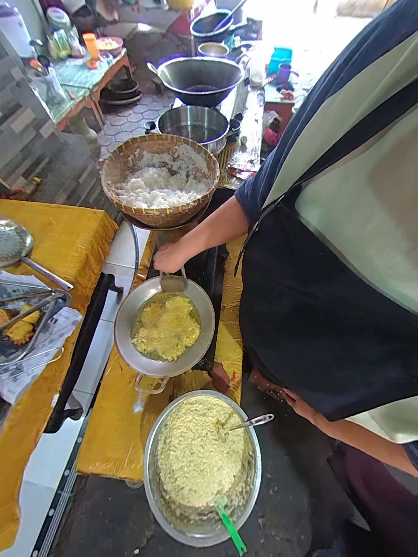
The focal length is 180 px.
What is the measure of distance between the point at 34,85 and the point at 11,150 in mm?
1511

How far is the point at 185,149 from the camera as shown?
64.1cm

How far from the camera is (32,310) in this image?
0.53 m

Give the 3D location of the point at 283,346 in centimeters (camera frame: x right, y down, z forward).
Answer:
(8.9, 8.2, 22.0)

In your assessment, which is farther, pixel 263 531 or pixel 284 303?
pixel 263 531

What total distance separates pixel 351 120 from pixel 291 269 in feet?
0.45

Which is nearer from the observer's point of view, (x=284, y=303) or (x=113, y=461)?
(x=284, y=303)

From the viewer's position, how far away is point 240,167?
0.99 meters

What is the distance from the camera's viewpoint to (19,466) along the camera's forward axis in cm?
51.7

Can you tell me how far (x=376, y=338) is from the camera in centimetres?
14.9

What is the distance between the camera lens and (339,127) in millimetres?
164

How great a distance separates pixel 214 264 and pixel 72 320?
2.042 ft

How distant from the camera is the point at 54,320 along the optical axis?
52.4cm

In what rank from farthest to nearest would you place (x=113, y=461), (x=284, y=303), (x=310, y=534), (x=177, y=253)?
(x=310, y=534), (x=113, y=461), (x=177, y=253), (x=284, y=303)

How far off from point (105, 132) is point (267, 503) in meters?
3.29

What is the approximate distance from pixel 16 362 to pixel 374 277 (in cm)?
71.3

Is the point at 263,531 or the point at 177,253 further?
the point at 263,531

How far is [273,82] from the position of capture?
5.492 ft

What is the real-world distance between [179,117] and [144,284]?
0.85 m

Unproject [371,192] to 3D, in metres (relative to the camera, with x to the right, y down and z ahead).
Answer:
(0.131, -0.069, 0.148)

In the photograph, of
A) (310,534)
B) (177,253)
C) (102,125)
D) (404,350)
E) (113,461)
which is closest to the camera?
(404,350)

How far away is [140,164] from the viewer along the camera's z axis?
2.143 feet

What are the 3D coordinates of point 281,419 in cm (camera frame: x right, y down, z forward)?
(40.4, 78.6, 102.6)
